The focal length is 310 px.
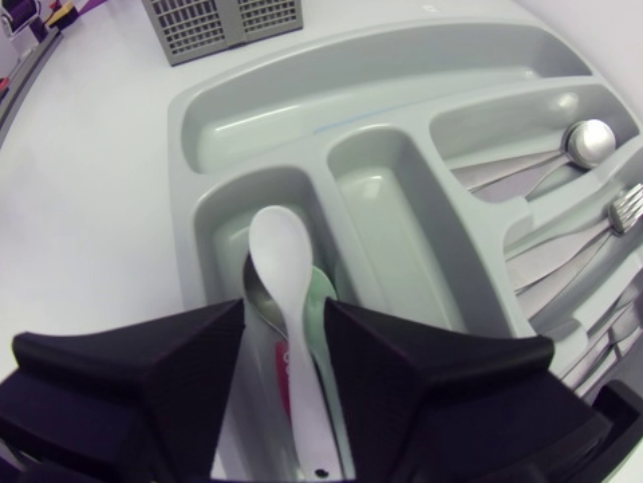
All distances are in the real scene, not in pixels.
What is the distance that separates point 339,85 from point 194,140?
10.7 centimetres

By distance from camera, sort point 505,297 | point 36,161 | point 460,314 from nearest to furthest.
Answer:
point 505,297 < point 460,314 < point 36,161

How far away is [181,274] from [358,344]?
0.274 feet

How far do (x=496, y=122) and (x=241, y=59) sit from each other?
0.217 metres

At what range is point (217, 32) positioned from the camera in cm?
22.3

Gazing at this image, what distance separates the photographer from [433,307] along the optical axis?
13.4cm

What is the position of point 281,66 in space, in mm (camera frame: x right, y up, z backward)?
(-23, 111, -171)

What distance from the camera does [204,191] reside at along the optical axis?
13.4 centimetres

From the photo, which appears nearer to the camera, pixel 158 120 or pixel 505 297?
pixel 505 297

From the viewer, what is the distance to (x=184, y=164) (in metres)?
0.143

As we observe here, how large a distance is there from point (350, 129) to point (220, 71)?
0.556 ft

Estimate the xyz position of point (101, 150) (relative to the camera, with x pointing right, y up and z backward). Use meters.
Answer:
(-0.182, 0.075, -0.197)

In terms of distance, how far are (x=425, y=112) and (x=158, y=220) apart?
0.536ft

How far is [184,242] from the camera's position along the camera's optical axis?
0.412ft

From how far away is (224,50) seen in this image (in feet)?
0.805

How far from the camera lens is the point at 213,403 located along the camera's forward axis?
0.071 meters

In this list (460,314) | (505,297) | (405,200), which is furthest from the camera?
(405,200)

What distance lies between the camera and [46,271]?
0.504 feet

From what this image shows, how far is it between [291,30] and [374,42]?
0.132m

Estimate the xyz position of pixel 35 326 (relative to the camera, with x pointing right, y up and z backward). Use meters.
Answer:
(-0.197, -0.065, -0.137)

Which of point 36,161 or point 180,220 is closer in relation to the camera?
point 180,220

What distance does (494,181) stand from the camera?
16.8 centimetres
